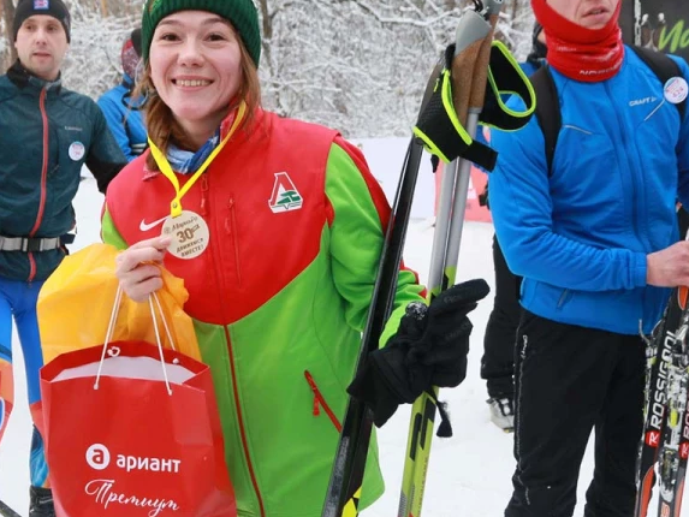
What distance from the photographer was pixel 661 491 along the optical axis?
2.07 metres

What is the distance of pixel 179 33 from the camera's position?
159cm

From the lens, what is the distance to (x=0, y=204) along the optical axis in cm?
289

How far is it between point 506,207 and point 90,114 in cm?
199

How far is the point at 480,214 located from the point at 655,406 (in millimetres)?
8226

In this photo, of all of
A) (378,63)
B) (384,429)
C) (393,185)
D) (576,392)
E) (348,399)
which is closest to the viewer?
(348,399)

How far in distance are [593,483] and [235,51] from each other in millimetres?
1705

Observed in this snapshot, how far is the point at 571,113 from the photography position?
200cm

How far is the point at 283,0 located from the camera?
490 inches

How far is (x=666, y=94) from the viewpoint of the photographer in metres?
2.07

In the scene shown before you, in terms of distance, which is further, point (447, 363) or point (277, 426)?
point (277, 426)

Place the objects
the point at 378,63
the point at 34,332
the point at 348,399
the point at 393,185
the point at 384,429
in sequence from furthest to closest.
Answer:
the point at 378,63
the point at 393,185
the point at 384,429
the point at 34,332
the point at 348,399

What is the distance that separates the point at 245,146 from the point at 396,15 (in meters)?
13.4

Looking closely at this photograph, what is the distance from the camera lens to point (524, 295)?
2208 millimetres

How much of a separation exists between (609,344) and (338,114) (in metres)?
12.8

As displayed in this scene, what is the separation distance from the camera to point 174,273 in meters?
1.63

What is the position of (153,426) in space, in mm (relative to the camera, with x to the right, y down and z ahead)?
(-383, 336, 1462)

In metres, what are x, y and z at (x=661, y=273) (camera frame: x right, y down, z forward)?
(0.84, 0.04, 1.90)

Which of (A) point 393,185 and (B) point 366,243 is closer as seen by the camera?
(B) point 366,243

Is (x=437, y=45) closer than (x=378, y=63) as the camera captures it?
Yes

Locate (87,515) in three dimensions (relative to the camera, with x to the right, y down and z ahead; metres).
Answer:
(-0.52, 0.52, 1.48)

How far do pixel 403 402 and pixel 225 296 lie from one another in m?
0.47

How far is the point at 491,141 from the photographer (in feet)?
6.80
